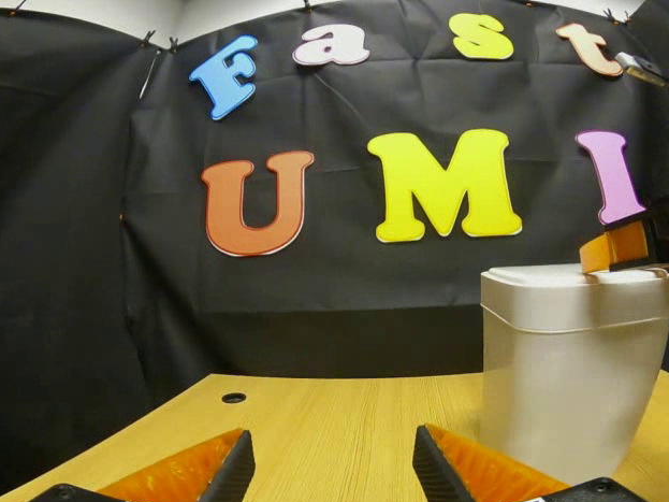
The camera sees the spot at pixel (617, 311) at a depth of 207 millimeters.
The estimated distance from the spot at pixel (213, 108) to the spot at pixel (527, 349) is 909 millimeters.
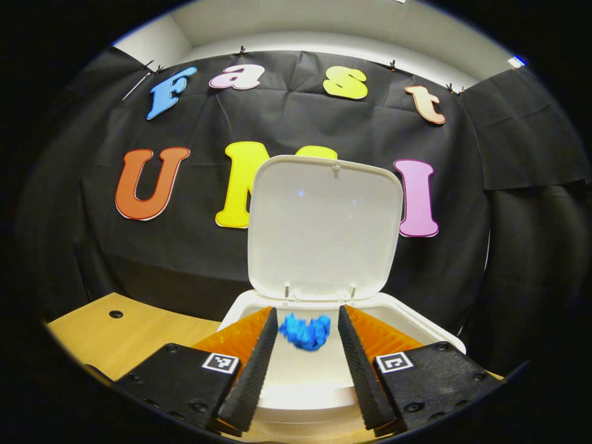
The camera sees the spot at pixel (163, 222) at a depth of 483 millimeters.
The estimated distance from the spot at pixel (163, 222) to the spot at pixel (362, 126) is 711 millimeters.
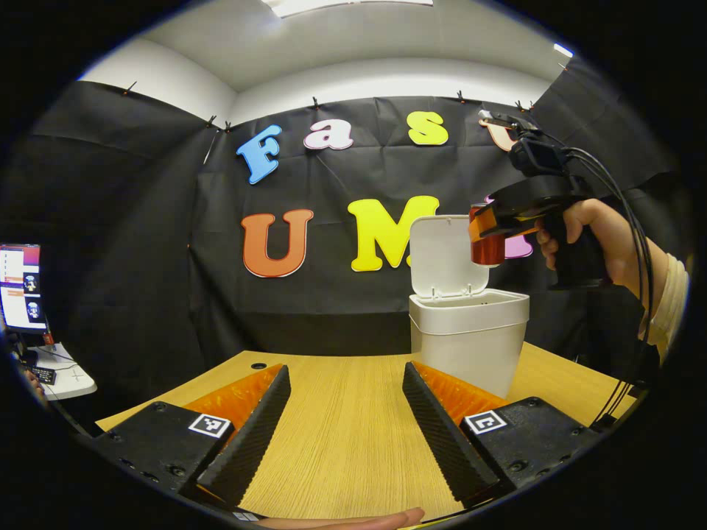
The camera sees the spot at pixel (313, 446) at a depth of 264 millimeters.
The estimated distance from the spot at pixel (259, 185) to the spot at pixel (314, 244) is 361 millimeters.
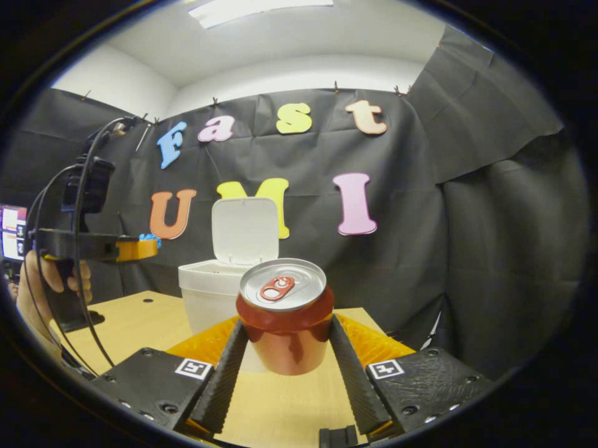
The camera sees the spot at pixel (255, 132) at a depth of 959 millimeters.
The estimated distance from the spot at pixel (328, 227) to the spot at pixel (255, 132) is 691 millimeters.
